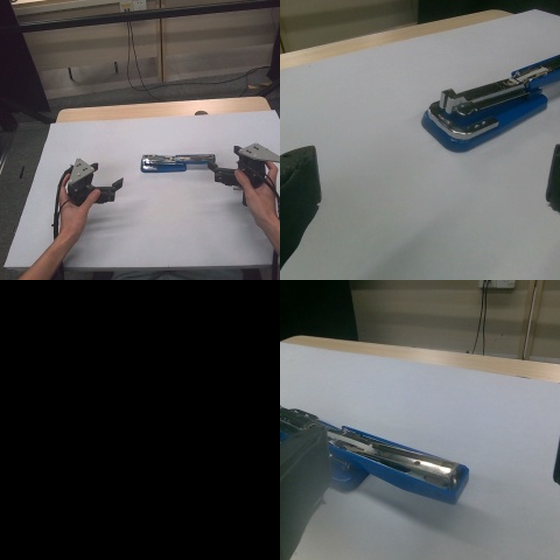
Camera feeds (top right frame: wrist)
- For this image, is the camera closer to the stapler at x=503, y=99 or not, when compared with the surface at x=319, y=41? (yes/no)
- yes
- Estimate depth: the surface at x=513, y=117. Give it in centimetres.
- About 24.3 cm from the camera.
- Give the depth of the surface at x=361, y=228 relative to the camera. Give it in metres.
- 0.159 m.
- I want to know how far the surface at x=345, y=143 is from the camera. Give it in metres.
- Approximately 0.216 m.
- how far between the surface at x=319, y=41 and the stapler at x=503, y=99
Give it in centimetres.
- I get 142.5 cm.
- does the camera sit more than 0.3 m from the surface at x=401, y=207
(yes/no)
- no
